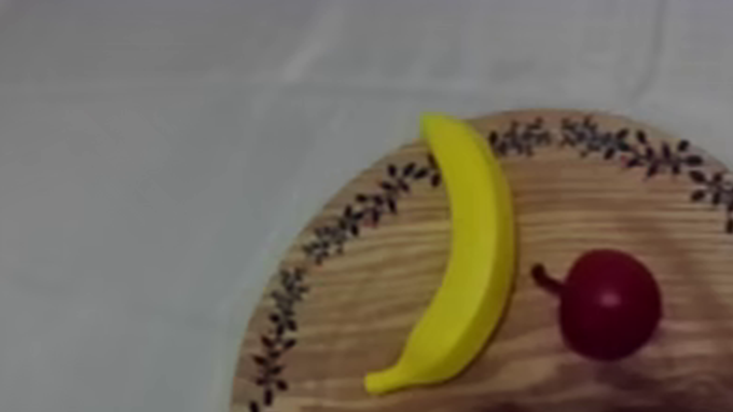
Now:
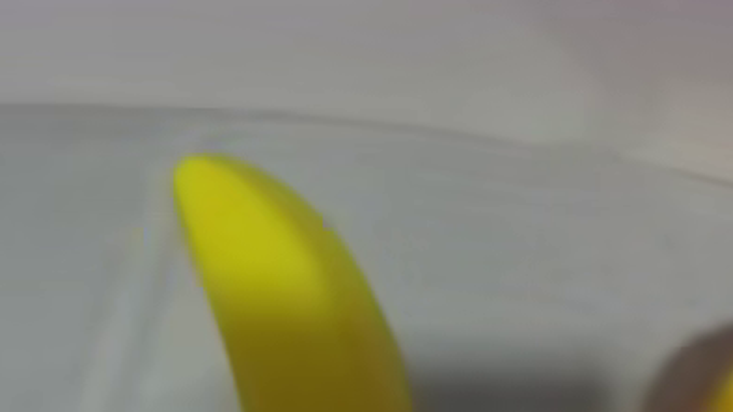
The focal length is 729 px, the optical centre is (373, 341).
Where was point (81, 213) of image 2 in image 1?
out of view
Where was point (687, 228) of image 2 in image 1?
out of view
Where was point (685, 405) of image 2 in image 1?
out of view
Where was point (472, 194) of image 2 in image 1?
out of view
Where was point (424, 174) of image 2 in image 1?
out of view
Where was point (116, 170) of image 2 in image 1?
out of view
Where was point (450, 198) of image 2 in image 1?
out of view
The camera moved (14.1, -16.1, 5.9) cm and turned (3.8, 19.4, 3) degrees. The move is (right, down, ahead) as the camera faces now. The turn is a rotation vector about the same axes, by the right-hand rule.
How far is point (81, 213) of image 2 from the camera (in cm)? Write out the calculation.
Match in image 1: out of view, so can't triangulate
Depth ≈ 37.8 cm
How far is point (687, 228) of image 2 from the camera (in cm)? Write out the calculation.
Match in image 1: out of view, so can't triangulate
Depth ≈ 34.7 cm
